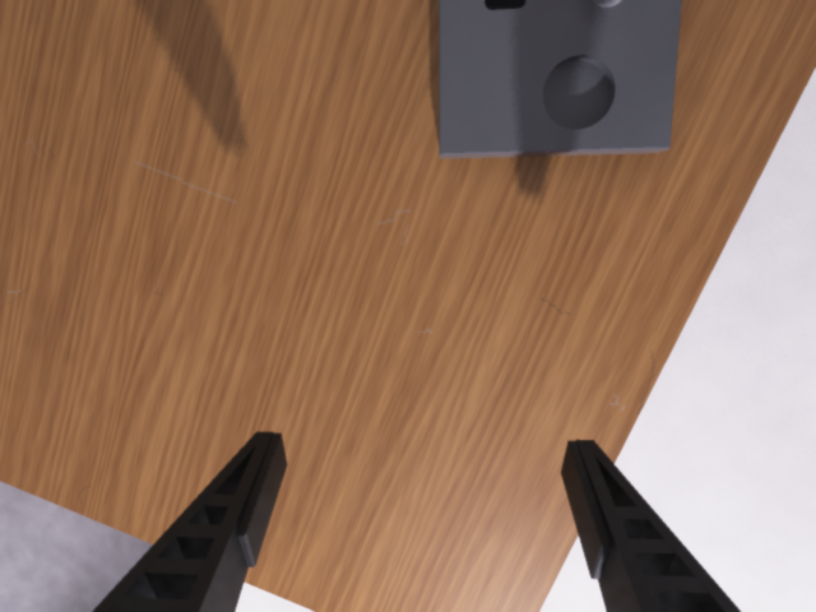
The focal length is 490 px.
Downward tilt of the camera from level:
77 deg
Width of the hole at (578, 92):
2.1 cm
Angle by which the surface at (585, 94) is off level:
0 deg
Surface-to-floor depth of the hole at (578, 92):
0.5 cm
